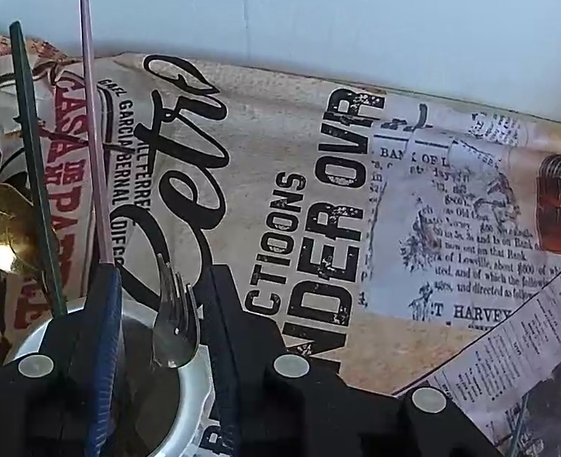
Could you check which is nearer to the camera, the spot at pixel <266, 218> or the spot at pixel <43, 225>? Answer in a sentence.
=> I'd say the spot at pixel <43, 225>.
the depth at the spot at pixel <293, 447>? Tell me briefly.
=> 0.073 m or so.
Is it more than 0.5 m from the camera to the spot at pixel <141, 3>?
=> No.
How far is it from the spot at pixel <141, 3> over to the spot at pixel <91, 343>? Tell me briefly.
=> About 0.310 m, straight-line.
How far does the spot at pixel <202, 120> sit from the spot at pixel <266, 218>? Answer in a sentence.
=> It's about 0.112 m.
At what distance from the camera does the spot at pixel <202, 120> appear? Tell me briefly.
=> About 0.380 m from the camera.
